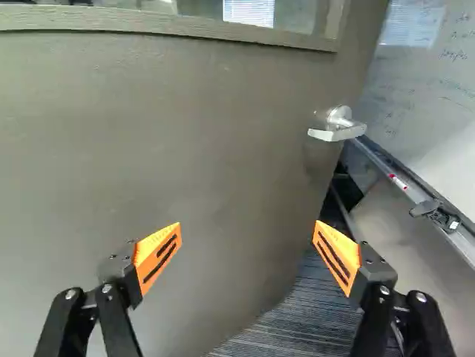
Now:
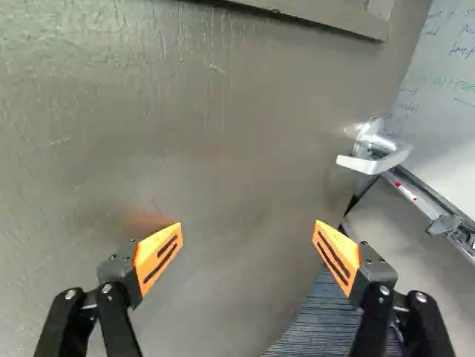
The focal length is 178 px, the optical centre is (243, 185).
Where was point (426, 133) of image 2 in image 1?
[417, 129]
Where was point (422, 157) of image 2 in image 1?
[414, 151]
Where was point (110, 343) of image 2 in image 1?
on the gripper
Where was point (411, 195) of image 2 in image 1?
[402, 185]
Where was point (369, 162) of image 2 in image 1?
[327, 133]
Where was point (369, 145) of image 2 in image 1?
[337, 126]
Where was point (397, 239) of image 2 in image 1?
[394, 230]
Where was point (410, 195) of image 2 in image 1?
[402, 184]
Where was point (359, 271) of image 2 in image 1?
on the gripper
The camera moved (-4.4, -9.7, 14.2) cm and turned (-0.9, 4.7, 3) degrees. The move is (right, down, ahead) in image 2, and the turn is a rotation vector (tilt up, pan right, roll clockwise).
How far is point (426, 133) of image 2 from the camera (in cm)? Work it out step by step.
Same point in image 1: (417, 129)
Lens distortion: small
With the camera's turn undone = (417, 129) rotated by (0.9, -4.7, -3) degrees = (388, 122)
Shift in x = 388 - 426 = -38 px
Pixels from centre = 388 - 243 = 145 px
Depth = (focal length * move right - pixels from centre * move ahead) / shift = (178 * (-4.4) - 145 * 14.2) / (-38) = (-783.2 - 2059) / (-38) = -2842.2 / (-38) = 74.8 cm
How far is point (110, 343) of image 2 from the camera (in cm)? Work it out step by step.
Same point in image 1: it moves with the camera, so can't triangulate
Depth by eye: about 7.7 cm
